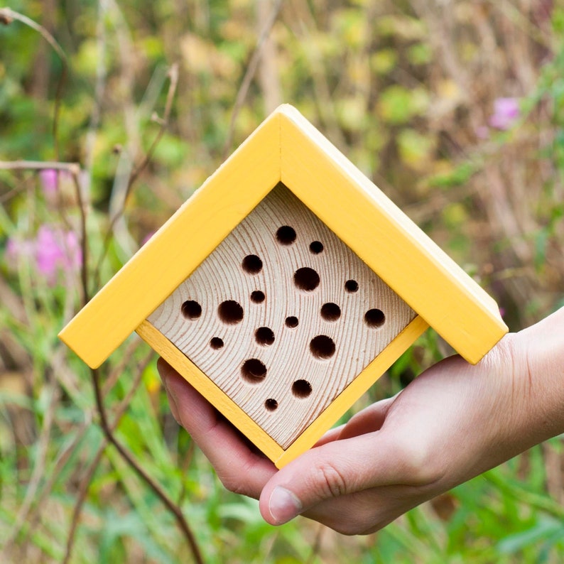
### Ignore everything else; how wide is the wooden bee house?
170 millimeters

### Estimate the camera's range to the wooden bee house.
479 millimeters

